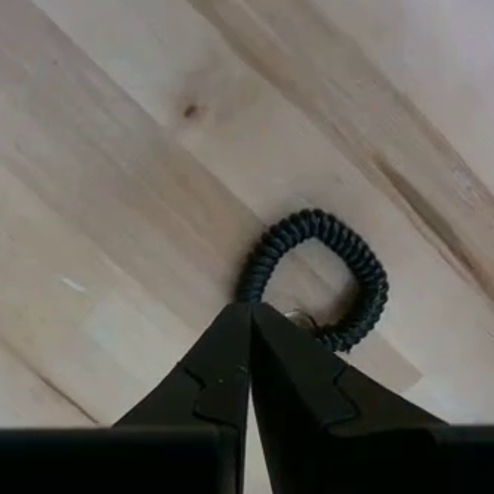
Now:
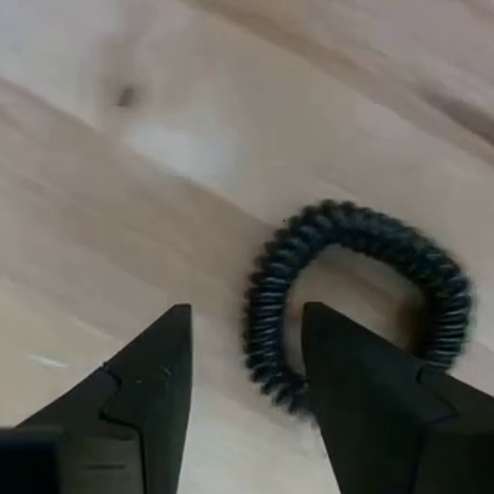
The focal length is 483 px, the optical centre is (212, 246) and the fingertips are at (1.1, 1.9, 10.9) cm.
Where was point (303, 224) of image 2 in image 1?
[291, 223]
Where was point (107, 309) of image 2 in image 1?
[132, 255]
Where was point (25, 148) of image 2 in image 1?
[108, 126]
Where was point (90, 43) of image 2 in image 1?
[176, 71]
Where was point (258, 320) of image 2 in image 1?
[245, 291]
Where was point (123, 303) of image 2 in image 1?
[146, 254]
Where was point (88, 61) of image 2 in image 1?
[170, 81]
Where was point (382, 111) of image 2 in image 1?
[350, 165]
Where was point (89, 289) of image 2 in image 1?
[124, 237]
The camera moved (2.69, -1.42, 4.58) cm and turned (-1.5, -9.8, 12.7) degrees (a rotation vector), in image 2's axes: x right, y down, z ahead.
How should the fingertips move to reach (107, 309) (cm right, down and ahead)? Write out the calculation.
Same point in image 1: (132, 255)
Lens distortion: small
Without the rotation = (132, 255) rotated by (1.5, 9.8, -12.7) degrees = (217, 250)
Shift in x = 217 − 107 = 110 px
Pixels from centre = 217 − 212 = 5 px
Depth = (focal length × move right − pixels from centre × move ahead) / shift = (483 × 2.69 − 5 × 4.58) / 110 = (1299.27 − 22.9) / 110 = 1276.37 / 110 = 11.6 cm
Right of the camera = (x − centre x) × depth / focal length = (107 − 212) × 11.6 / 483 = -2.5 cm
Down from the camera = (y − centre y) × depth / focal length = (309 − 246) × 11.6 / 483 = 1.5 cm
Offset = (right, down, depth) − fingertips = (-2.5, 1.5, 11.6) − (1.1, 1.9, 10.9) = (-3.6, -0.4, 0.7) cm
Between the fingers? maybe
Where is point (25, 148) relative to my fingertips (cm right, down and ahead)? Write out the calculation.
Same point in image 1: (108, 126)
Lens distortion: small
Without the rotation = (108, 126) rotated by (1.5, 9.8, -12.7) degrees = (167, 132)
Shift in x = 167 − 25 = 142 px
Pixels from centre = 167 − 212 = -45 px
Depth = (focal length × move right − pixels from centre × move ahead) / shift = (483 × 2.69 − (-45) × 4.58) / 142 = (1299.27 − (-206.1)) / 142 = 1505.37 / 142 = 10.6 cm
Right of the camera = (x − centre x) × depth / focal length = (25 − 212) × 10.6 / 483 = -4.1 cm
Down from the camera = (y − centre y) × depth / focal length = (148 − 246) × 10.6 / 483 = -2.2 cm
Offset = (right, down, depth) − fingertips = (-4.1, -2.2, 10.6) − (1.1, 1.9, 10.9) = (-5.2, -4.1, -0.3) cm
Between the fingers? no
